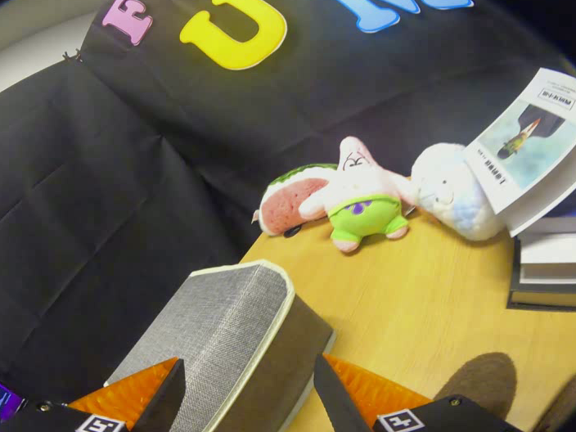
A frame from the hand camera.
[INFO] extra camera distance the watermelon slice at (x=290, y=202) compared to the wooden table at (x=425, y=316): 33cm
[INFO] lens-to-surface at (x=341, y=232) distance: 46cm
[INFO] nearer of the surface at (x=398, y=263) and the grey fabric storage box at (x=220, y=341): the grey fabric storage box at (x=220, y=341)
